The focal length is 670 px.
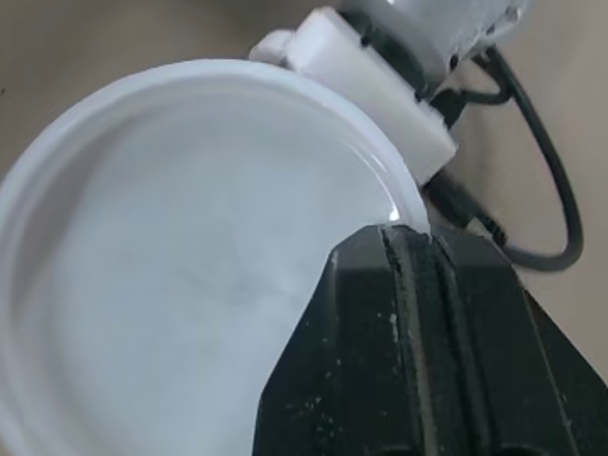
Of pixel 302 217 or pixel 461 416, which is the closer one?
pixel 461 416

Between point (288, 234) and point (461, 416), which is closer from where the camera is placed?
point (461, 416)

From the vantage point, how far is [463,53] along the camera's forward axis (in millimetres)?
216

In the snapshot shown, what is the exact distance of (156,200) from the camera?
107mm

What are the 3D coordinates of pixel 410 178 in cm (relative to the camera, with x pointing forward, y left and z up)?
(10.5, -1.7, 0.8)

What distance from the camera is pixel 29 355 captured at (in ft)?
0.33

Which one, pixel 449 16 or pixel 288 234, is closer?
pixel 288 234

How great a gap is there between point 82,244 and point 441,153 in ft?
0.41

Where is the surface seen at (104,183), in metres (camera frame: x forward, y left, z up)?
(0.104, 0.031, 0.007)

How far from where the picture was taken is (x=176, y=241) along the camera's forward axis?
10.9 cm

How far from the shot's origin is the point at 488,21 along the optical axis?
0.21 meters

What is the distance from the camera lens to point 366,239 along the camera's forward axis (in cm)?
8.2

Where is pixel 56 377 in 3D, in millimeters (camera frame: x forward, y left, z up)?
(103, 37, -22)

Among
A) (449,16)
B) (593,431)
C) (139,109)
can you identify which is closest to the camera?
(593,431)

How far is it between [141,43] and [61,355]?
173 mm

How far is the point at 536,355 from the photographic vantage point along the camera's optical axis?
0.06m

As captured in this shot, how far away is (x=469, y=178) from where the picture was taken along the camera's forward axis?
286mm

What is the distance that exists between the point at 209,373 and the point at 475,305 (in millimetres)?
55

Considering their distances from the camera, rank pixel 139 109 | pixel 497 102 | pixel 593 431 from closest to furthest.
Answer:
pixel 593 431
pixel 139 109
pixel 497 102

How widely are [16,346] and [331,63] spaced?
11.8cm

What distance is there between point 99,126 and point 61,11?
16.9cm

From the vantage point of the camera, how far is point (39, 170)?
9.7 cm

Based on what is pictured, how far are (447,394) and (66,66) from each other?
0.713 feet
